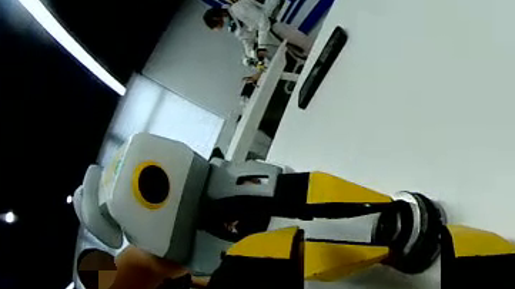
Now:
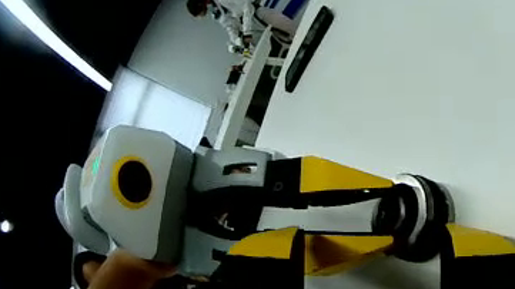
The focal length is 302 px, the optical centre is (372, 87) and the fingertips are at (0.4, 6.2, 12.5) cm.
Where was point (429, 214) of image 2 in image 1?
[423, 227]
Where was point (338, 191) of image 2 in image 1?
[342, 204]
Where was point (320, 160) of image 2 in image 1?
[327, 175]
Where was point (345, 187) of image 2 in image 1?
[349, 200]
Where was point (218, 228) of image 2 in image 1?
[227, 233]
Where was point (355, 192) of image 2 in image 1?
[358, 206]
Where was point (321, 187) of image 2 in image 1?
[326, 199]
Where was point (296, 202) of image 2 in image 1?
[302, 214]
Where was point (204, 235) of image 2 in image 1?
[214, 238]
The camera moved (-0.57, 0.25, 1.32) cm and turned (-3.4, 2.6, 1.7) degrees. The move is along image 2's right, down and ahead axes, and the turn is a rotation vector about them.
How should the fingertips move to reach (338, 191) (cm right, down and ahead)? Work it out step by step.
In image 1: (342, 204)
Lens distortion: small
Corrected for the turn = (342, 204) rotated by (3.4, -2.6, -1.7) degrees = (332, 185)
Disparity in x = 332 − 338 = -6 px, too small to triangulate
Estimated depth ≈ 14.0 cm
Right of the camera ≈ -1.6 cm
Down from the camera ≈ 5.0 cm
From the fingertips = (right, down, depth) − fingertips = (-1.6, 5.0, 14.0) − (0.4, 6.2, 12.5) = (-2.0, -1.2, 1.5) cm
Would the fingertips close on that exact spot? maybe
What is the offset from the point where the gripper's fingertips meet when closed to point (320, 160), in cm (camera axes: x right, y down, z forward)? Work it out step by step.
In image 1: (327, 175)
Lens distortion: small
Corrected for the turn = (327, 175) rotated by (3.4, -2.6, -1.7) degrees = (316, 158)
Disparity in x = 316 − 320 = -4 px, too small to triangulate
Estimated depth ≈ 14.8 cm
Right of the camera = (x − centre x) × depth ÷ focal length = (320 − 372) × 14.8 ÷ 302 = -2.5 cm
Down from the camera = (y − centre y) × depth ÷ focal length = (160 − 87) × 14.8 ÷ 302 = 3.6 cm
From the fingertips = (right, down, depth) − fingertips = (-2.5, 3.6, 14.8) − (0.4, 6.2, 12.5) = (-2.9, -2.6, 2.3) cm
Would the fingertips close on that exact spot? no
